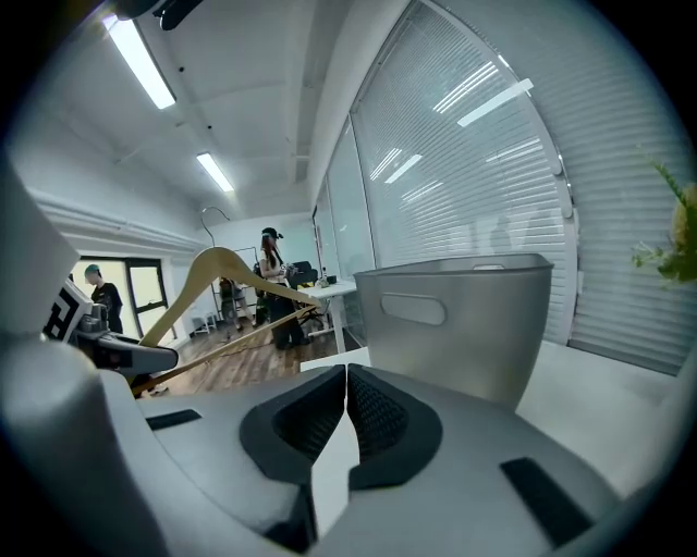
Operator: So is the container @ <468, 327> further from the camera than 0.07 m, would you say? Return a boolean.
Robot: true
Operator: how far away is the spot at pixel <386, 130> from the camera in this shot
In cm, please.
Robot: 78.3 cm
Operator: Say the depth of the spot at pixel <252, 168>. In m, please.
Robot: 2.933 m
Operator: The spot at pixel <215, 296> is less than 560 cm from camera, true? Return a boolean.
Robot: true
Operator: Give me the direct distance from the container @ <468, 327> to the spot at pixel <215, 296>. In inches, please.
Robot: 181.7 in
